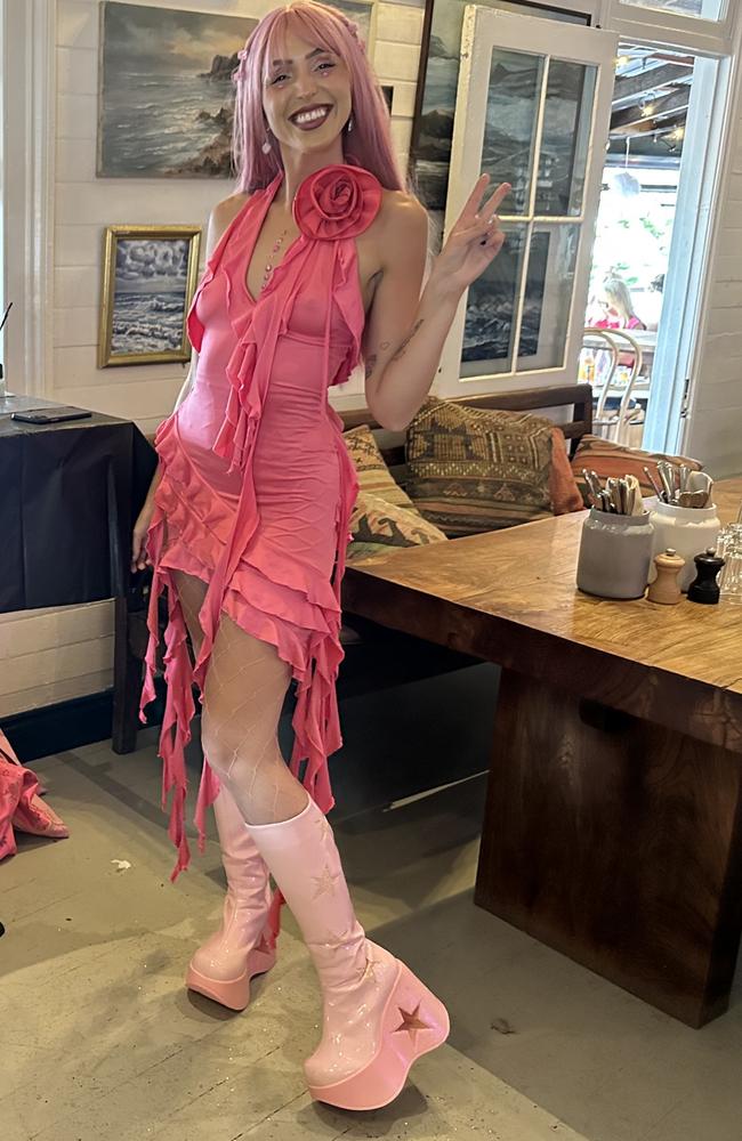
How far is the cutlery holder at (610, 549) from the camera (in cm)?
275.2
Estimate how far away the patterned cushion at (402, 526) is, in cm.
351.2
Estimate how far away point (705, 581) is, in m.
2.811
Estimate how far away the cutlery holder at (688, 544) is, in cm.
284.4
